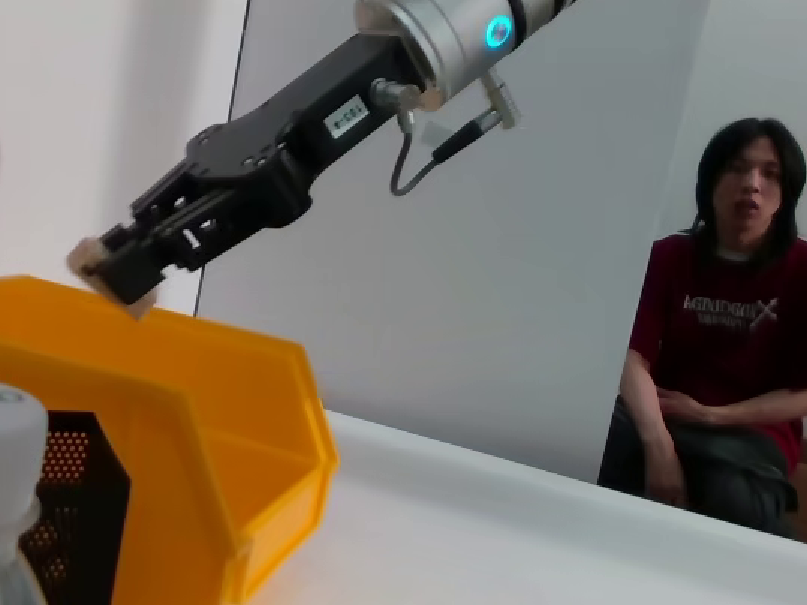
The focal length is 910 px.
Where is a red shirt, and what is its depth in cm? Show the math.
Pixel: (728, 331)
Edge pixels: (741, 400), (748, 263)
Apparent size = sqrt((748 - 741)^2 + (400 - 263)^2) = 137 px
True size: about 31.9 cm
Depth = focal length * true size / apparent size = 910 * 31.9 / 137 = 211.9 cm
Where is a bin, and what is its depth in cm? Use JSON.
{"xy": [255, 414], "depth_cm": 51.0}
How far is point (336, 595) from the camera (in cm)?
49.2
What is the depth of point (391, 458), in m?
0.726
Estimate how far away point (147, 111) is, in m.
0.733
